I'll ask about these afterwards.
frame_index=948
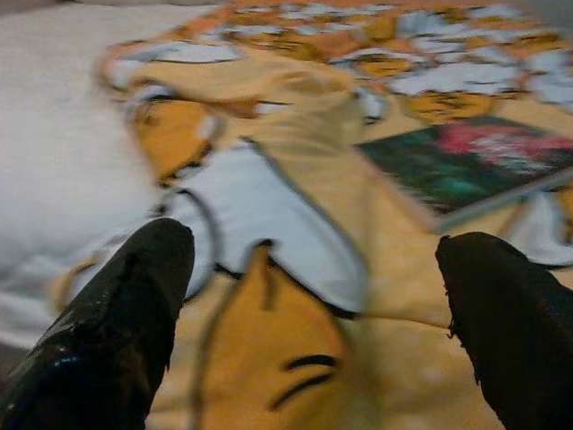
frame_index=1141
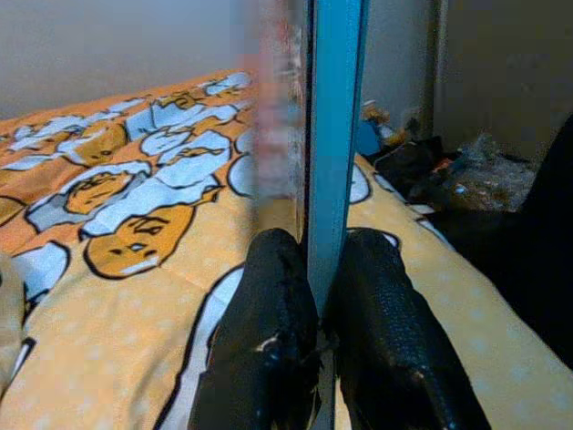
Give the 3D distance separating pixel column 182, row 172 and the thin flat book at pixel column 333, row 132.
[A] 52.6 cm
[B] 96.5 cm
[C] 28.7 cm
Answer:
A
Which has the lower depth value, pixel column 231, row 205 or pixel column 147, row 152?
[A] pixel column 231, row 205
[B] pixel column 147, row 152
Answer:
A
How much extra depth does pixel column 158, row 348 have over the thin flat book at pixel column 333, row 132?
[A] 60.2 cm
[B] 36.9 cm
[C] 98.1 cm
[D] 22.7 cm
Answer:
D
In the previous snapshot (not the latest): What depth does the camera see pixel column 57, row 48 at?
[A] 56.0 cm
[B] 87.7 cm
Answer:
B
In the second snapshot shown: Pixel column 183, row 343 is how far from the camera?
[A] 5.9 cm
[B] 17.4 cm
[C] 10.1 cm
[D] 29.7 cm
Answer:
D
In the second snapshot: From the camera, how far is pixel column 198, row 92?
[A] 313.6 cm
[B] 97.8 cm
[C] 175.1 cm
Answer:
B
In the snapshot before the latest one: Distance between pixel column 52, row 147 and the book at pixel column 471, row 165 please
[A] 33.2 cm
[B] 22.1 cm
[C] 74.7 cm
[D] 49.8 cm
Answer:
D
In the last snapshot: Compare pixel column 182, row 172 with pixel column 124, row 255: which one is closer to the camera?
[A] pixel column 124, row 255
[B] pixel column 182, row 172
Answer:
A
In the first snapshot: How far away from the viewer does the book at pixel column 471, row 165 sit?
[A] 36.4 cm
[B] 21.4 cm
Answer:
A
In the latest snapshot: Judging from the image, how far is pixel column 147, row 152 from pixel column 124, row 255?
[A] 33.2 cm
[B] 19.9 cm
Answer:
A
